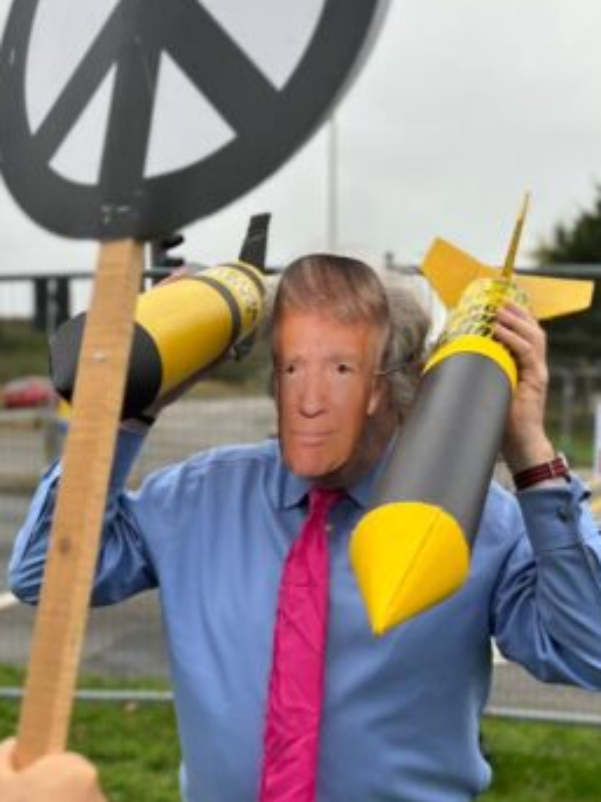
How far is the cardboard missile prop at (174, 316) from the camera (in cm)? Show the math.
Edge pixels: (57, 394), (265, 278)
Actual size ≈ 30.7 cm
Size in pixels = √((265 - 57)² + (394 - 278)²) = 238 px
Focal length ≈ 1160 px
Depth = focal length × actual size / size in pixels = 1160 × 30.7 / 238 = 149.6 cm
